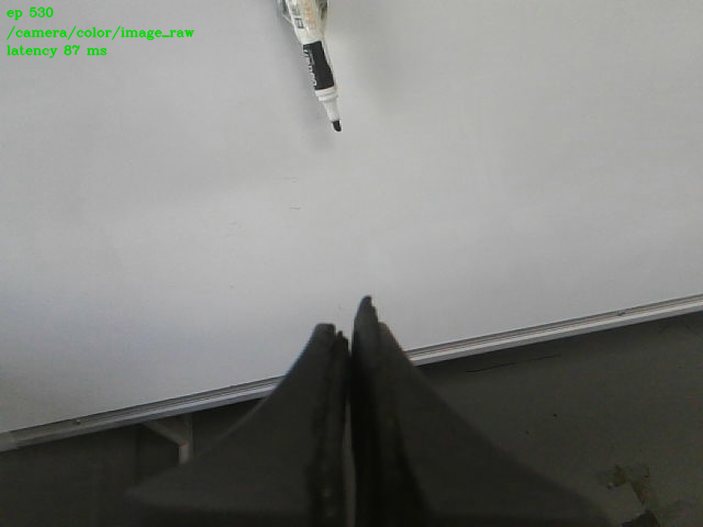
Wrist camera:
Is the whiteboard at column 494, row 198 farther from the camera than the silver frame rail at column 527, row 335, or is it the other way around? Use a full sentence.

Between the whiteboard at column 494, row 198 and the silver frame rail at column 527, row 335, the object deeper in the scene is the silver frame rail.

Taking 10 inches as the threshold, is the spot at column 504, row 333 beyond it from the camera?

Yes

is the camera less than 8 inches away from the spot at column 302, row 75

No

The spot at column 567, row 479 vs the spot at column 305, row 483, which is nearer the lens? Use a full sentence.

From the camera's viewpoint, the closer of the spot at column 567, row 479 and the spot at column 305, row 483 is the spot at column 305, row 483.

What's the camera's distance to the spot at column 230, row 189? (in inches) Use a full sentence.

The camera depth at the spot at column 230, row 189 is 15.2 inches.

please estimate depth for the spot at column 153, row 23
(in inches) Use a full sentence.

The estimated depth of the spot at column 153, row 23 from the camera is 13.1 inches.

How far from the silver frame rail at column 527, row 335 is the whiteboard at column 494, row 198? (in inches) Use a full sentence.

Measured point to point, the whiteboard at column 494, row 198 and the silver frame rail at column 527, row 335 are 5.6 inches apart.

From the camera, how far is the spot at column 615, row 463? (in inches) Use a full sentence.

Along the camera's viewing axis, the spot at column 615, row 463 is 41.4 inches out.

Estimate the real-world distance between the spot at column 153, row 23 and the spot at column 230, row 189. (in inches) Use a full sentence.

The spot at column 230, row 189 lies at a distance from the spot at column 153, row 23 of about 4.6 inches.

